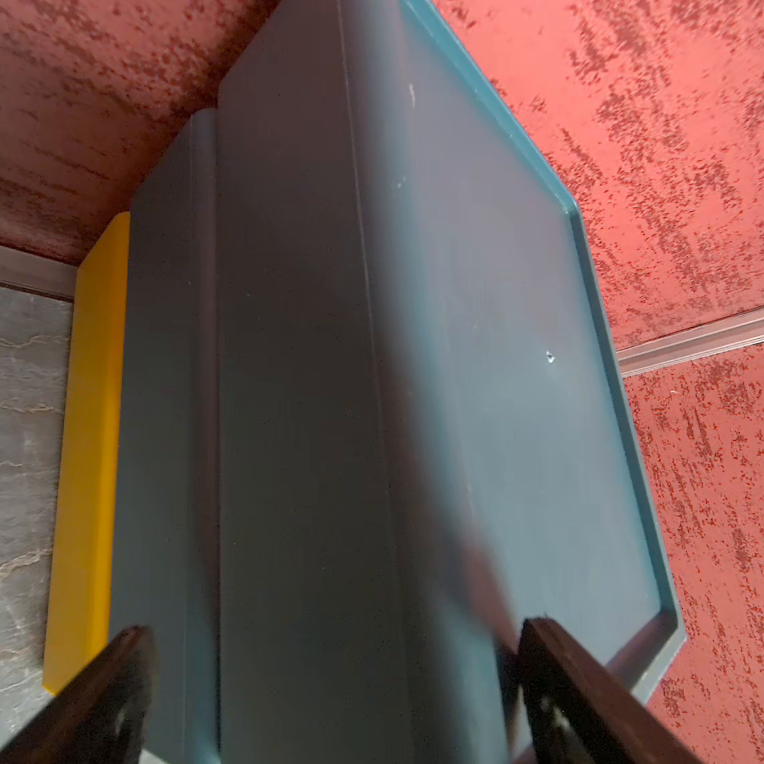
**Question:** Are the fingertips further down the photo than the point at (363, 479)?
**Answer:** yes

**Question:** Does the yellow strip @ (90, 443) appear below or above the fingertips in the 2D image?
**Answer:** above

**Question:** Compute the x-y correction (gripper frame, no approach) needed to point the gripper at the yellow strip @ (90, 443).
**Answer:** left: 11.0 cm; down: 2.4 cm

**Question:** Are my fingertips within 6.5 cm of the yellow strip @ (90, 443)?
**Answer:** no

